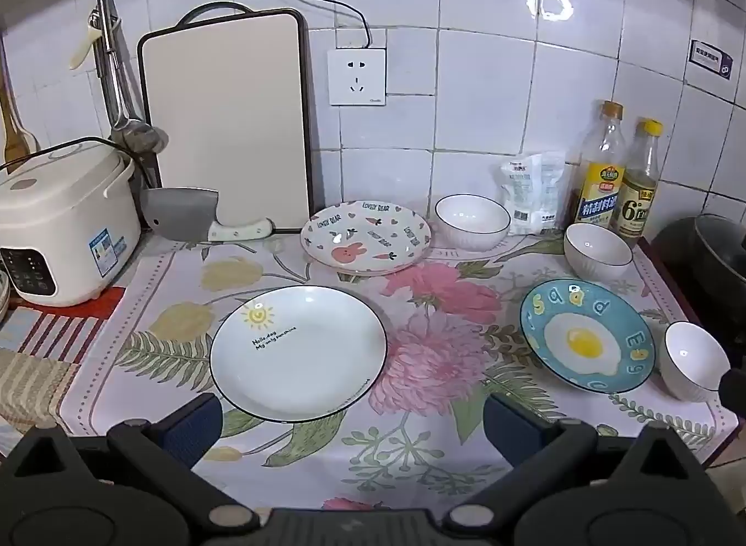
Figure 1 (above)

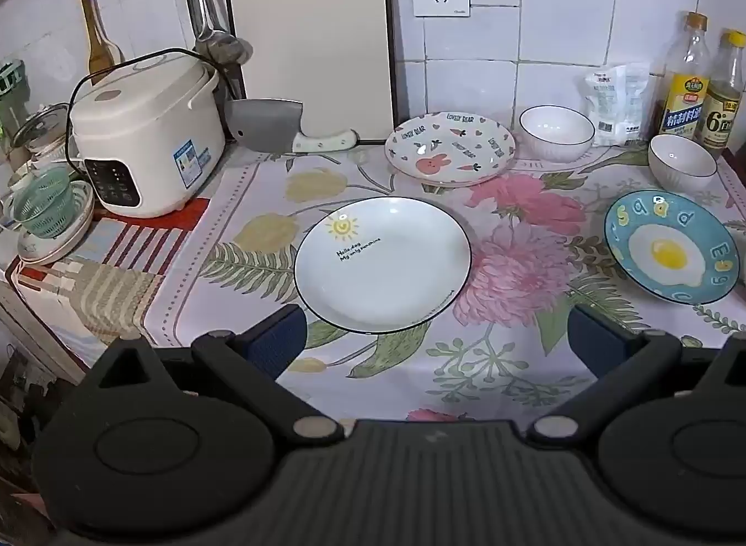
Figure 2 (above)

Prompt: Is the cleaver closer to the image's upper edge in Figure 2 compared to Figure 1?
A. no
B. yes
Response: B

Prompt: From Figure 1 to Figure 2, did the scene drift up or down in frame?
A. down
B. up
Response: B

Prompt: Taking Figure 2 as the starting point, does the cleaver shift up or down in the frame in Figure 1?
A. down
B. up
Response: A

